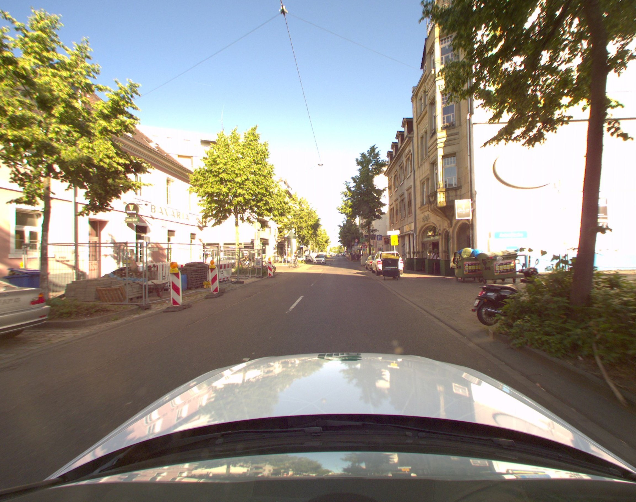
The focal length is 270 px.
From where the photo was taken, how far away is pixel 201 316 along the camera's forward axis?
7.20m

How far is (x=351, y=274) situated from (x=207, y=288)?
1081cm

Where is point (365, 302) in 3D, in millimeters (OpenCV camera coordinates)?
(1551, 1617, 8417)

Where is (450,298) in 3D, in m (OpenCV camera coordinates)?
(4.33, 1.52, 8.41)

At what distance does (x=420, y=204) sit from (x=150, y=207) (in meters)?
20.1

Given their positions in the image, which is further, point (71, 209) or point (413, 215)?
point (413, 215)

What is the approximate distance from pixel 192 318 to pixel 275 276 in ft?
41.4

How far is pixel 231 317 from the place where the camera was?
6.93 metres

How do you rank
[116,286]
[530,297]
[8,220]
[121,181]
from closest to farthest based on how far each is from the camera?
1. [530,297]
2. [121,181]
3. [116,286]
4. [8,220]

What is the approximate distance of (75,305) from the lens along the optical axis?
292 inches

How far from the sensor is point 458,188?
48.9 ft

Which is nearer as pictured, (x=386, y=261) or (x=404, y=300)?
(x=404, y=300)

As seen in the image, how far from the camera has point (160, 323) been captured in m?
6.65

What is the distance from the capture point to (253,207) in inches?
817

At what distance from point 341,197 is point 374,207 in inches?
169

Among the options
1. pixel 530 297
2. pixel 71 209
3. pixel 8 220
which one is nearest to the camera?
pixel 530 297

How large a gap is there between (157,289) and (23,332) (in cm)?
445

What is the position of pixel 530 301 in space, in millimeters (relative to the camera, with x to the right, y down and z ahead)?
(3551, 833, 4196)

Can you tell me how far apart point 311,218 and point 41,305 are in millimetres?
41199

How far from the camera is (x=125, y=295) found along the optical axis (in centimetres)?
868

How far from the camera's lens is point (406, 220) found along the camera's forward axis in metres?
26.5

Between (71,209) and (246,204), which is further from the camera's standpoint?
(246,204)

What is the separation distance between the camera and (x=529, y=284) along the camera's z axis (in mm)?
4453
